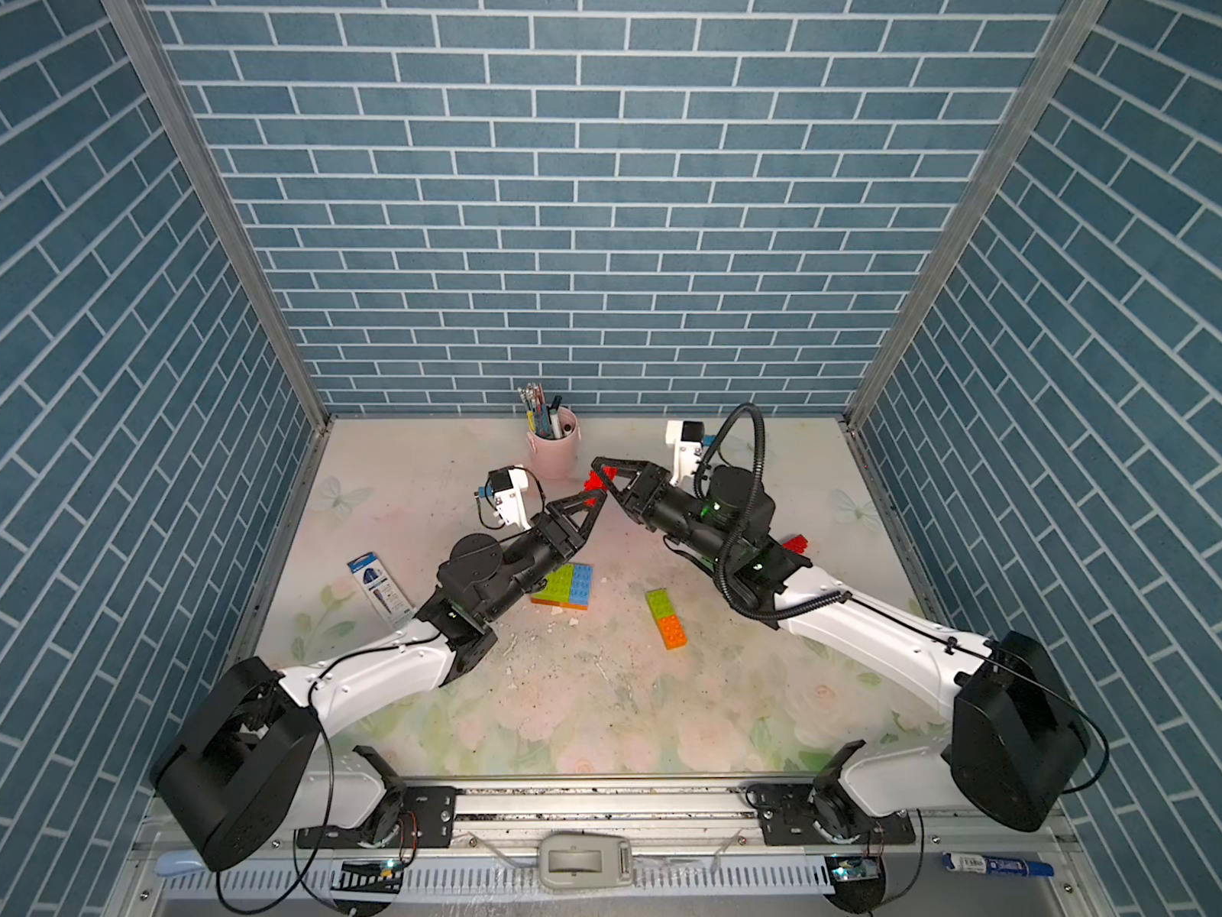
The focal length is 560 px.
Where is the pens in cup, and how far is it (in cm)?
(541, 418), 103.6 cm
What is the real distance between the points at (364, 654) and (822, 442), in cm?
102.9
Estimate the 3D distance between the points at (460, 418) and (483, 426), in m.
0.071
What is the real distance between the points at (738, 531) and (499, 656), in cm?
48.9
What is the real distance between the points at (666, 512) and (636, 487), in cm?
4.7
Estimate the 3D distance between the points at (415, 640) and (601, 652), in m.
0.404
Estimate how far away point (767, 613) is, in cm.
60.1
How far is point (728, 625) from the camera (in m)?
0.936
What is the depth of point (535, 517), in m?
0.665
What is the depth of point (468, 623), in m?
0.645
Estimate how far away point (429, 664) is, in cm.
57.4
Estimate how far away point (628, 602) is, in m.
0.962
